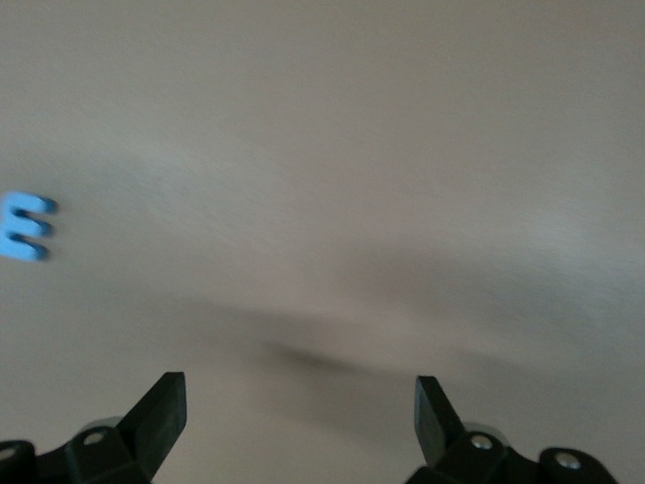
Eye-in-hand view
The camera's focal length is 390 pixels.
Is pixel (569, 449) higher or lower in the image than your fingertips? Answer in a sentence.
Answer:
Pixel (569, 449) is lower in the image.
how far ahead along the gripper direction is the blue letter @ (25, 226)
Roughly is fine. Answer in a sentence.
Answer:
The along-axis distance from the fingertips to the blue letter @ (25, 226) works out to 6 centimeters.
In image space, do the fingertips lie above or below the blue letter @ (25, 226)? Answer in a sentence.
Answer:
In the image, the fingertips are below the blue letter @ (25, 226).
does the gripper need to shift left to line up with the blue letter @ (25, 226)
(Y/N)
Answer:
Y
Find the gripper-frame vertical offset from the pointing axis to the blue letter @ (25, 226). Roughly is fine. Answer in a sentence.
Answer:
In gripper coordinates, the vertical delta from the gripper's pointing axis to the blue letter @ (25, 226) is 7 centimeters up.
